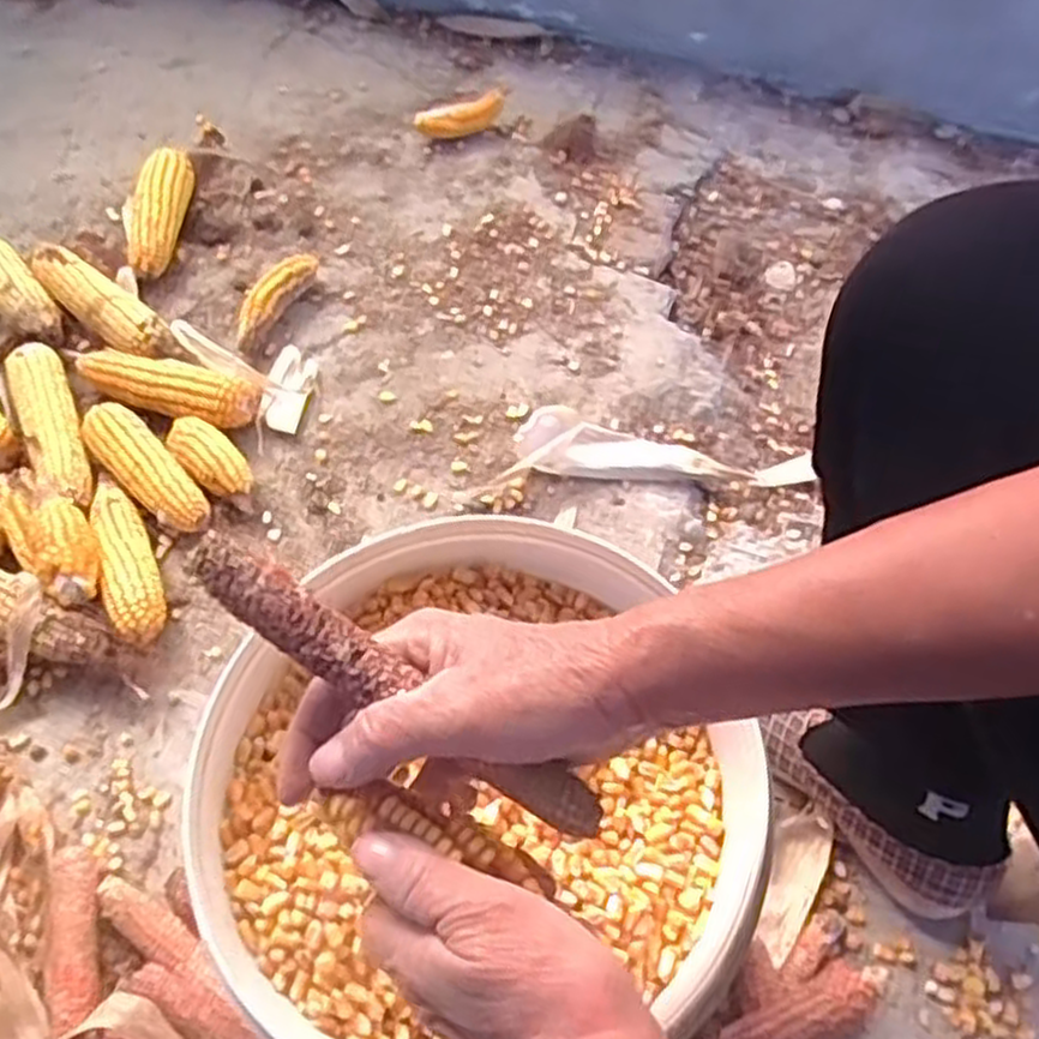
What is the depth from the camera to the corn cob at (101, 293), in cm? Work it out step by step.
Edges: (31, 253), (168, 355)
Actual size across the line of sight ~ 15.8 cm
Size in pixels = sqrt((168 - 31)**2 + (355 - 253)**2) = 171 px
Focal length ~ 910 px
Depth = focal length * actual size / size in pixels = 910 * 15.8 / 171 = 84.1 cm
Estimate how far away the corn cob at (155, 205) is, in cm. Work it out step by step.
Edges: (177, 148), (137, 276)
Actual size across the line of sight ~ 13.1 cm
Size in pixels = sqrt((177 - 137)**2 + (276 - 148)**2) = 134 px
Depth = focal length * actual size / size in pixels = 910 * 13.1 / 134 = 89.0 cm
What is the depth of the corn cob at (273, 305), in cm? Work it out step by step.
Edges: (314, 256), (237, 350)
Actual size across the line of sight ~ 11.2 cm
Size in pixels = sqrt((314 - 237)**2 + (350 - 256)**2) = 122 px
Depth = focal length * actual size / size in pixels = 910 * 11.2 / 122 = 83.5 cm
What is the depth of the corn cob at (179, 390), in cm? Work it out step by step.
Edges: (74, 362), (258, 409)
Actual size across the line of sight ~ 16.5 cm
Size in pixels = sqrt((258 - 74)**2 + (409 - 362)**2) = 190 px
Depth = focal length * actual size / size in pixels = 910 * 16.5 / 190 = 79.0 cm
